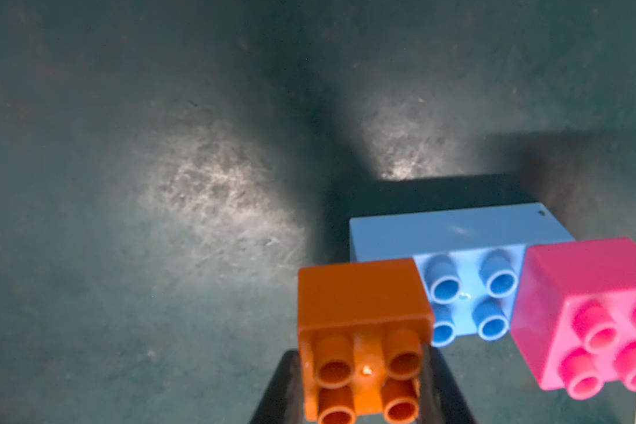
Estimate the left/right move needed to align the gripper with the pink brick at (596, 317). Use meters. right 0.056 m
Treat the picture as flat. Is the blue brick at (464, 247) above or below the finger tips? above
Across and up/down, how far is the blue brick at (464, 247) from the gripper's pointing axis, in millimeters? right 29 mm, then up 20 mm
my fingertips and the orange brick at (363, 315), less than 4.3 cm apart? yes
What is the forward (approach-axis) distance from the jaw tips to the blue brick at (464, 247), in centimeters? 2.3 cm
